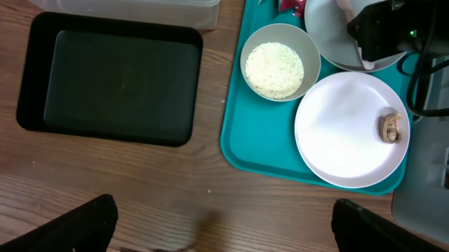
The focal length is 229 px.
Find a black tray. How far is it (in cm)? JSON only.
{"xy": [112, 83], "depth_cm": 38.6}
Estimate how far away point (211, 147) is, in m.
0.381
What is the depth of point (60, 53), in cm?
38.8
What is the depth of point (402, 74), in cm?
38.5
